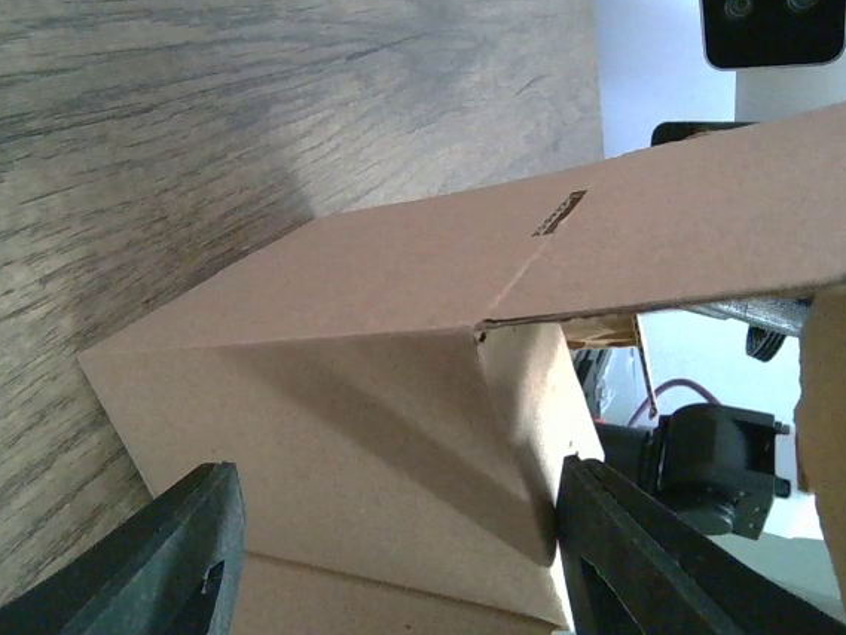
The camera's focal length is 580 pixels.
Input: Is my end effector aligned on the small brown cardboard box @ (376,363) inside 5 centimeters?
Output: yes
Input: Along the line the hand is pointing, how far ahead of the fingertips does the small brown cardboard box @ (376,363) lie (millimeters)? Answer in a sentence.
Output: Counting only the direction the gripper points, the small brown cardboard box @ (376,363) is ahead of the jaw tips by 9 millimeters.
